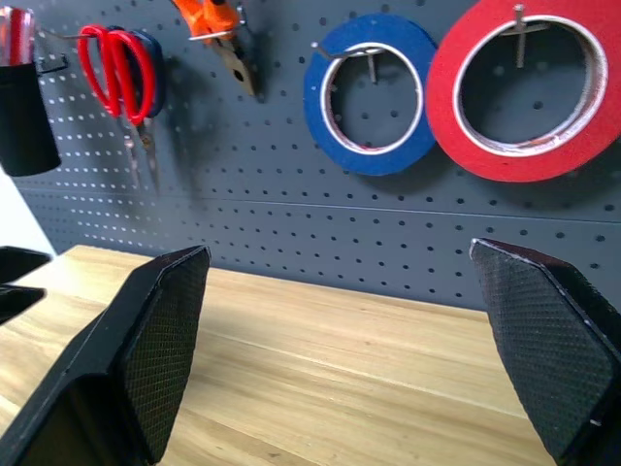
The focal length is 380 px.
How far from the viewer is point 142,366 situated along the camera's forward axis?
6.3 centimetres

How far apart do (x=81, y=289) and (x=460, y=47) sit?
1.727 feet

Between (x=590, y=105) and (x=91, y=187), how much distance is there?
1.956 ft

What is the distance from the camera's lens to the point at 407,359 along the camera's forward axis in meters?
0.318

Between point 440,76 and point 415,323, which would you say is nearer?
point 440,76

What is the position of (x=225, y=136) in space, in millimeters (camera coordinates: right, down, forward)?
(-79, -98, 388)

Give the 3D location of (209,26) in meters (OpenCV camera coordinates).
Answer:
(-0.073, -0.159, 0.292)

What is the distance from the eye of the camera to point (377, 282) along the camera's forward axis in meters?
0.408

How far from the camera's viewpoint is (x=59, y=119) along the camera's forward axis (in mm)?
502

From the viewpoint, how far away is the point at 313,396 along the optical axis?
30.7 cm

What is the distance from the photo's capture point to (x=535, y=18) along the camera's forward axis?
0.679 feet

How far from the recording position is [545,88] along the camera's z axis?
0.234m

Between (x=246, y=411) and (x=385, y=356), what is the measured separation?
0.404ft

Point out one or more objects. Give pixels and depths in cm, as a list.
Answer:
- scissors (117, 73): 34.4 cm
- blue tape (370, 92): 29.6 cm

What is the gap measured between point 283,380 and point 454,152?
0.745ft

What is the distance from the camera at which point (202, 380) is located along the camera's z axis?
1.134ft

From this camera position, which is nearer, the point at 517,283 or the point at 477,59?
the point at 517,283
